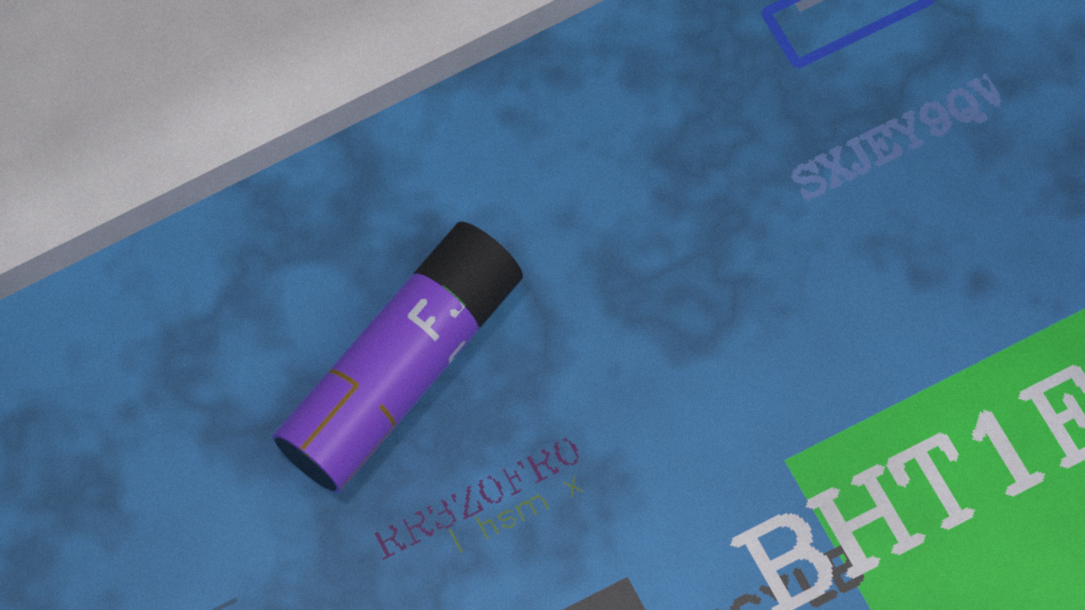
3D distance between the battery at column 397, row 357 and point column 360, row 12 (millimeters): 96
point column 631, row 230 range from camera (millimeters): 755
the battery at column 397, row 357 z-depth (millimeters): 722
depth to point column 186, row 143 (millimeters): 752
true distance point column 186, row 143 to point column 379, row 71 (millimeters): 51
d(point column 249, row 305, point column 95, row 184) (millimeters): 48
